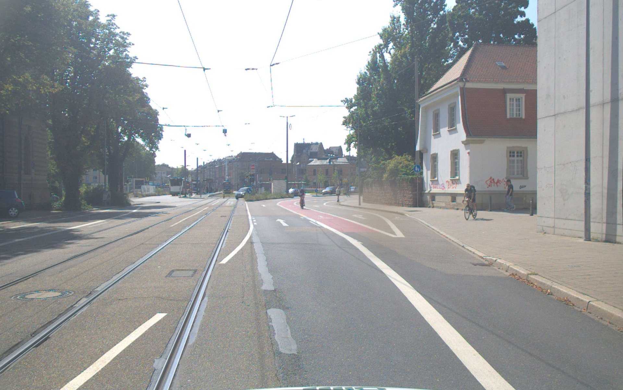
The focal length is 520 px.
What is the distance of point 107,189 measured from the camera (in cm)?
4548

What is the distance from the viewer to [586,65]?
15763mm

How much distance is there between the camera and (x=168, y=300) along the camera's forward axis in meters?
7.08

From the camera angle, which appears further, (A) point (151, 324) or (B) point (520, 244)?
(B) point (520, 244)

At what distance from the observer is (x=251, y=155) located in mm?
67986

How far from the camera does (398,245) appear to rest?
1489 centimetres

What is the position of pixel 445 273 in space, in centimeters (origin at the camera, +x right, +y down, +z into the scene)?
(252, 152, 1024)

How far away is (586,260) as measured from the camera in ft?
36.9

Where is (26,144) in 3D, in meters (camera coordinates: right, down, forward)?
(-24.02, -3.71, 43.36)

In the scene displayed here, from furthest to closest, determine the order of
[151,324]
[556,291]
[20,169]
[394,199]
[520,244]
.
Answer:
1. [394,199]
2. [20,169]
3. [520,244]
4. [556,291]
5. [151,324]

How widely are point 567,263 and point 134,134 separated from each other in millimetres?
47847

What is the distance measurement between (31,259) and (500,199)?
91.8 ft

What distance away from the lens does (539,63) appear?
18.5 m

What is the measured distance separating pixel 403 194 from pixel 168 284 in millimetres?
37721

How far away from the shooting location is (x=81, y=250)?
12539 millimetres

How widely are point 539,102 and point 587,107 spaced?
3.13 m

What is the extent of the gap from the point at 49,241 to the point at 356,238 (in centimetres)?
893

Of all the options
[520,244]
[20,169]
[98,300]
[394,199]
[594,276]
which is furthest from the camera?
[394,199]

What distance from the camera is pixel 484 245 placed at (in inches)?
609

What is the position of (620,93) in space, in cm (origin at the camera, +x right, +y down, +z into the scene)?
(840, -259, 1448)

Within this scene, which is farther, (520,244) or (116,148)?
(116,148)

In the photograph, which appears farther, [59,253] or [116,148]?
[116,148]

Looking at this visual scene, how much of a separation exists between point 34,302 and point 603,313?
7590 millimetres
